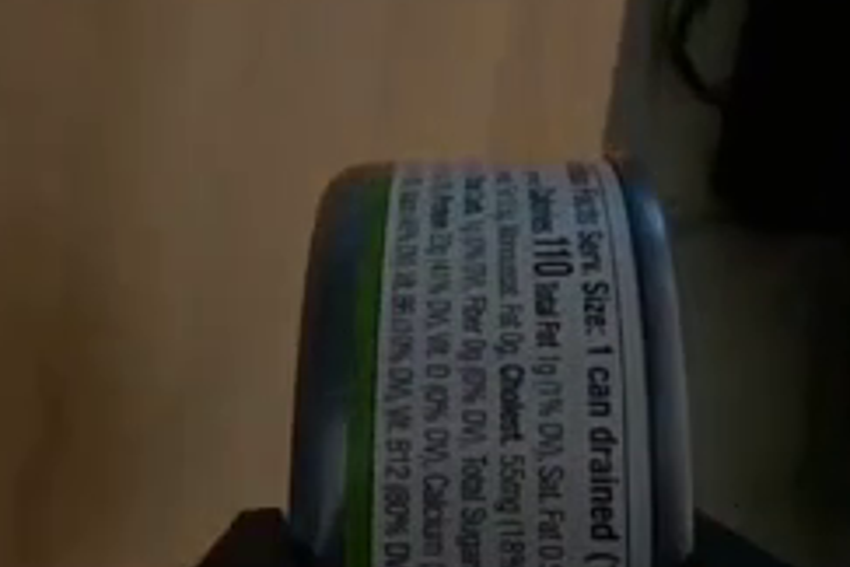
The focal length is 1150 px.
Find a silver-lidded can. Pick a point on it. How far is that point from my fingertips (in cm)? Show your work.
Where the fingertips would meet: at (461, 555), depth ≈ 10.9 cm
Silver-lidded can: at (494, 463), depth ≈ 9.1 cm
Ahead = object depth - fingertip depth = 9.1 - 10.9 = -1.8 cm
Right of the fingertips ≈ 0.1 cm
Down from the fingertips ≈ -1.0 cm
Total distance = √(ahead² + right² + down²) = √((-1.8)² + 0.1² + (-1.0)²) = 2.1 cm
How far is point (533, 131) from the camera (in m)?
0.243
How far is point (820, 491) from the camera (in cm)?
230.8
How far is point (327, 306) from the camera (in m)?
0.101
